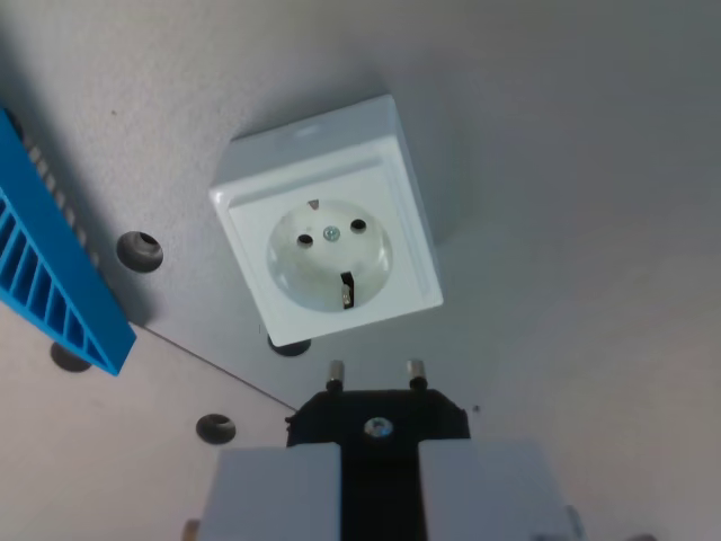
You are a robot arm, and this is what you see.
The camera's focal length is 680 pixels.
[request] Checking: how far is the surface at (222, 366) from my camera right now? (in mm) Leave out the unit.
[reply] 297
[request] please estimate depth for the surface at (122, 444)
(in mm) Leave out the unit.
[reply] 319
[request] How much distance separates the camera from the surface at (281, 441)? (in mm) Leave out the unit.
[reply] 316
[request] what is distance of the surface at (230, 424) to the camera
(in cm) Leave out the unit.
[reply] 31.5
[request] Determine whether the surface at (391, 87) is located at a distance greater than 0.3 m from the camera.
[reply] no
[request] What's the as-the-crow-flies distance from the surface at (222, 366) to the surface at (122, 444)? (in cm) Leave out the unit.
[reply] 6.6
